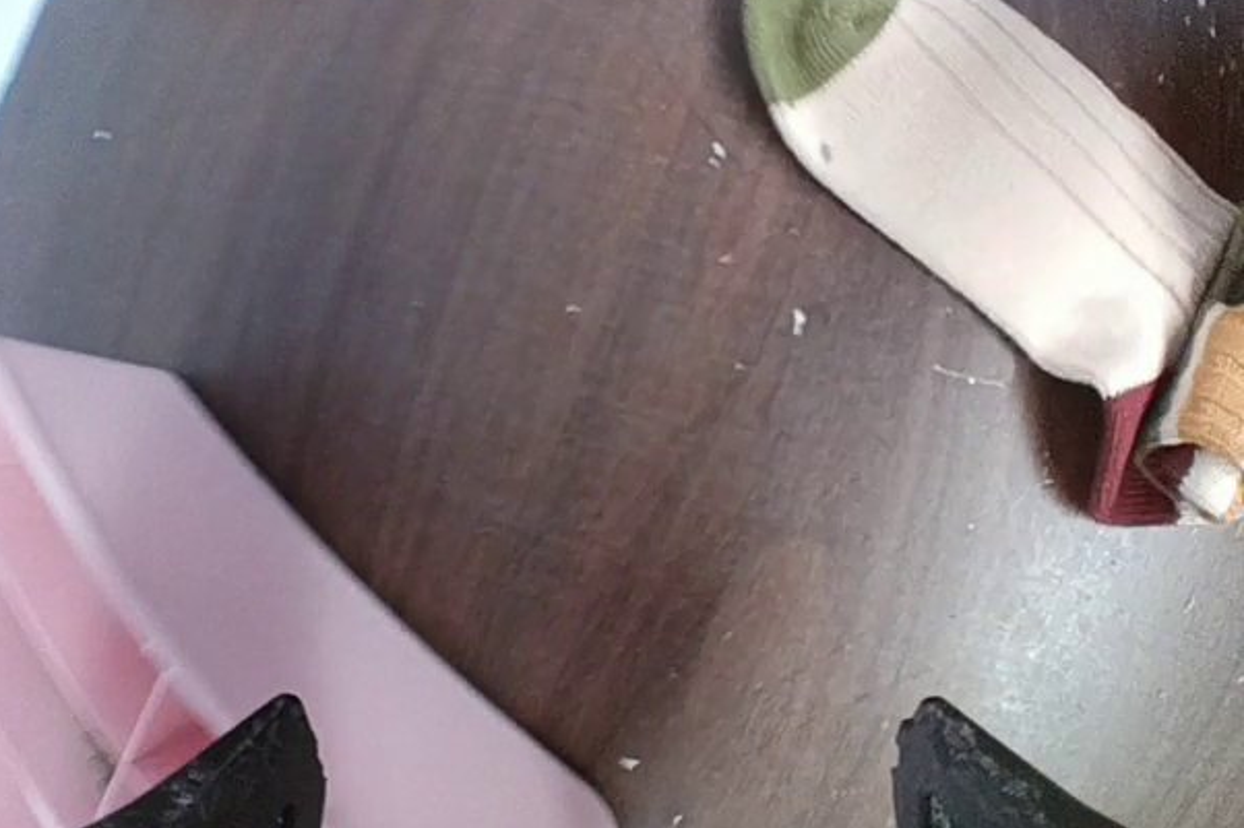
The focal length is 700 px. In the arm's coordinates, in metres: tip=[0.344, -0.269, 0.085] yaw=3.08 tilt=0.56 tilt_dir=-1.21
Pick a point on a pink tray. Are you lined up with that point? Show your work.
Pink tray: pixel (125, 589)
Where the gripper would land: (684, 625)
Error right in the image ≈ -0.097 m
Error up in the image ≈ 0.015 m
Image right, in the arm's axes = (cos(yaw), sin(yaw)) = (cos(3.08), sin(3.08)) = (-0.998, 0.062)
Image up, in the arm's axes = (-sin(yaw), cos(yaw)) = (-0.062, -0.998)
Move = error right · image right + error up · image up = -0.097 · (-0.998, 0.062) + 0.015 · (-0.062, -0.998) = (0.096, -0.021) m
Goal = tip + move = (0.344, -0.269) + (0.096, -0.021) = (0.440, -0.290) m
Distance to move = √(0.096² + (-0.021)²) = 0.098 m
Lined up (within 0.02 m)? 0.098 ≥ 0.02, so no
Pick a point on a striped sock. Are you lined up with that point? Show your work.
Striped sock: pixel (951, 124)
Where the gripper would land: (684, 625)
Error right in the image ≈ 0.072 m
Error up in the image ≈ 0.125 m
Image right, in the arm's axes = (cos(yaw), sin(yaw)) = (cos(3.08), sin(3.08)) = (-0.998, 0.062)
Image up, in the arm's axes = (-sin(yaw), cos(yaw)) = (-0.062, -0.998)
Move = error right · image right + error up · image up = 0.072 · (-0.998, 0.062) + 0.125 · (-0.062, -0.998) = (-0.080, -0.120) m
Goal = tip + move = (0.344, -0.269) + (-0.080, -0.120) = (0.264, -0.389) m
Distance to move = √((-0.080)² + (-0.120)²) = 0.144 m
Lined up (within 0.02 m)? 0.144 ≥ 0.02, so no
